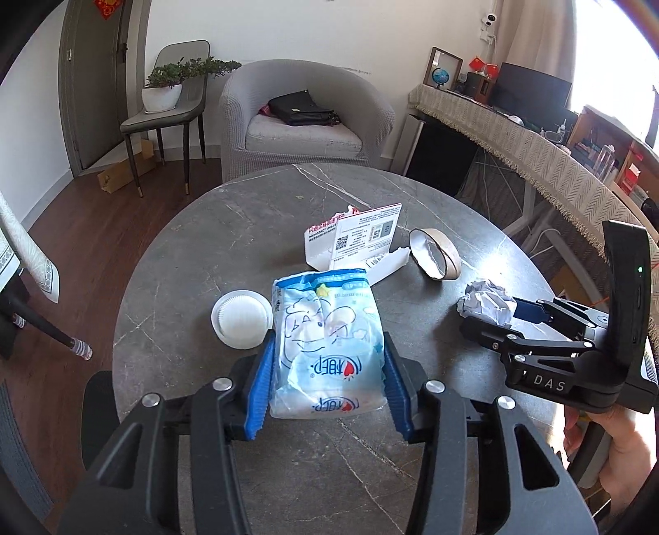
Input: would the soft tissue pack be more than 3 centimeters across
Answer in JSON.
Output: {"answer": true}
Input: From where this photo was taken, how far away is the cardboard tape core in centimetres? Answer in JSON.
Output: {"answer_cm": 24.3}
